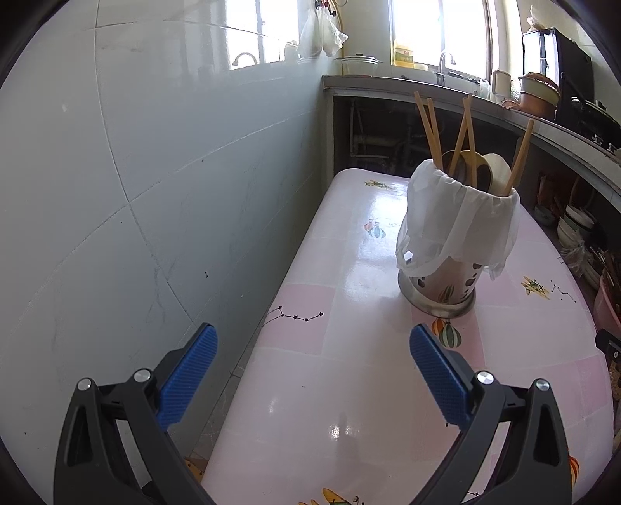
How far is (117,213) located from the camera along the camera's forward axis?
25.7 centimetres

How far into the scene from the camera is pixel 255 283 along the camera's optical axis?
741 millimetres

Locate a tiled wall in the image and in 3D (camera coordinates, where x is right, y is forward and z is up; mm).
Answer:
(136, 194), at (-268, 285, 103)

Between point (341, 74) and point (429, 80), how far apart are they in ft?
1.935

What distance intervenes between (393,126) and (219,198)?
1381 mm

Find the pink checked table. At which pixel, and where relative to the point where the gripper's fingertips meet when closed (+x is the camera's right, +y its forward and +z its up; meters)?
[349,389], offset (0.038, 0.075, -0.088)

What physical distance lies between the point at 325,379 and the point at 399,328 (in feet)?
0.343

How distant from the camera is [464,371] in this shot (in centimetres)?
6.7

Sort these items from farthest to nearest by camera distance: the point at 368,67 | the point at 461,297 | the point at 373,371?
the point at 368,67, the point at 461,297, the point at 373,371

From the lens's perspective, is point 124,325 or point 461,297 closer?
point 461,297

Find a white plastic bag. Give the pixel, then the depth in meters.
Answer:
[458,225], 0.177 meters

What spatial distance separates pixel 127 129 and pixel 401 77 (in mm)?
1637

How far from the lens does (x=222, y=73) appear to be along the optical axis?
0.367 meters

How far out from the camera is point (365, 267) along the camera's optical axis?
0.333 m

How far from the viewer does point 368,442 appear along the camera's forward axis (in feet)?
0.536

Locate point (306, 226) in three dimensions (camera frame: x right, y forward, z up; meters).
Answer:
(-0.022, 1.142, 0.169)

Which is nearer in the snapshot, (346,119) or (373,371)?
(373,371)

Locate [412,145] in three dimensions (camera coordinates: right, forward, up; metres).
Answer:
(0.644, 1.280, 0.736)

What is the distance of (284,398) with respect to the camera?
200 mm

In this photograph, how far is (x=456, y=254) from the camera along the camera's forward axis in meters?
0.185

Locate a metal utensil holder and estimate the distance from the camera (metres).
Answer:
(443,288), 0.249 metres
